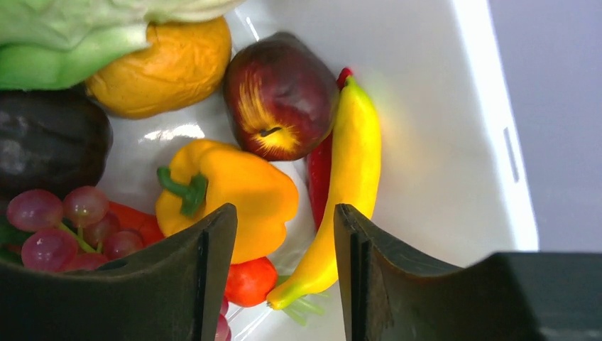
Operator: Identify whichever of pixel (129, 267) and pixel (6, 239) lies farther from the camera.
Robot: Pixel (6, 239).
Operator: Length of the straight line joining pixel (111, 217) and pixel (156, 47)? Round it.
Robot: 3 inches.
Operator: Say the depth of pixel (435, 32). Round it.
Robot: 6 inches.
